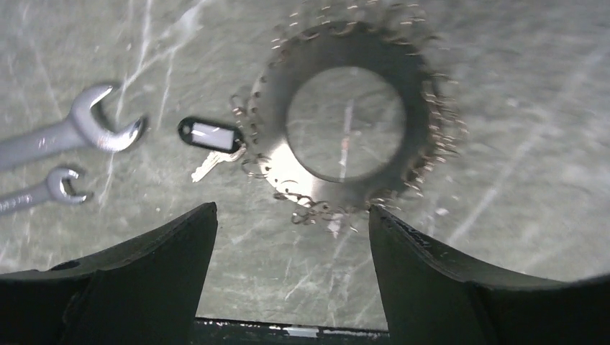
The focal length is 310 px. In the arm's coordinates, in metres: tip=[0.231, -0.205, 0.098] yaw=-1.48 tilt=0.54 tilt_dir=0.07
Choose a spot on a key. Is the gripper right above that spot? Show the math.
Key: at (216, 157)
Where the gripper would land: (295, 155)
Gap right in the picture ≈ -0.060 m
Gap up in the picture ≈ -0.003 m
Picture right, in the arm's axes = (cos(yaw), sin(yaw)) = (cos(-1.48), sin(-1.48)) = (0.091, -0.996)
Picture up, in the arm's axes = (-sin(yaw), cos(yaw)) = (0.996, 0.091)
Move = gap right × picture right + gap up × picture up = -0.060 × (0.091, -0.996) + (-0.003) × (0.996, 0.091) = (-0.008, 0.059) m
Target = tip + move = (0.231, -0.205) + (-0.008, 0.059) = (0.223, -0.146) m
Length of the move = √((-0.008)² + 0.059²) = 0.060 m
Lined up (within 0.02 m)? 0.060 ≥ 0.02, so no
